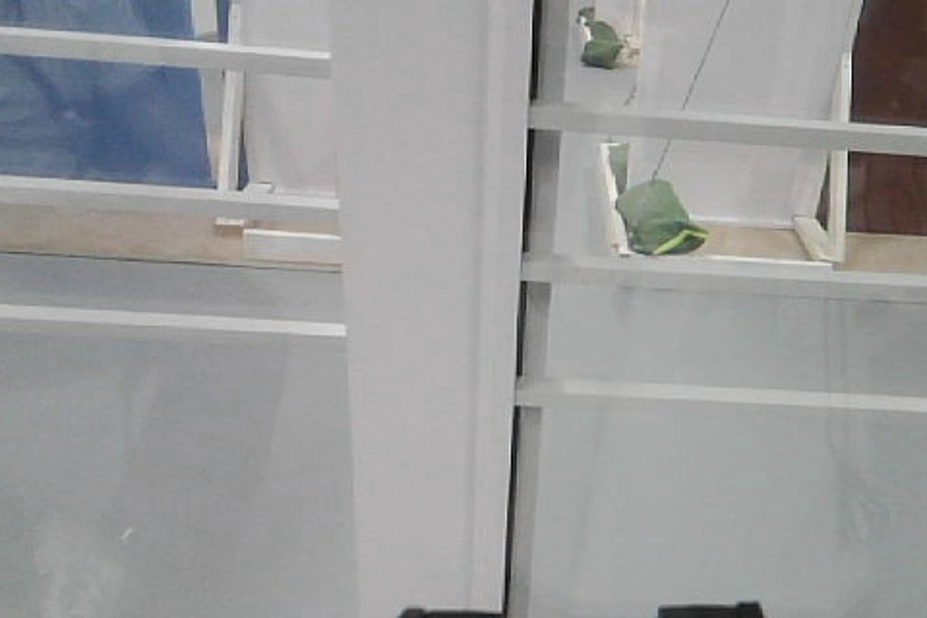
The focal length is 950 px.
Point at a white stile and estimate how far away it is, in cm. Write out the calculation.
Position in the image: (428, 291)
Edges: (345, 320), (515, 320)
Size in the image = 515 - 345 = 170 px
Actual size ≈ 7.4 cm
Depth = focal length · actual size / size in the image = 950 · 7.4 / 170 = 41.4 cm
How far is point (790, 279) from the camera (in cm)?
44.8
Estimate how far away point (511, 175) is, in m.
0.391
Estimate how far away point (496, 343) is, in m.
0.428
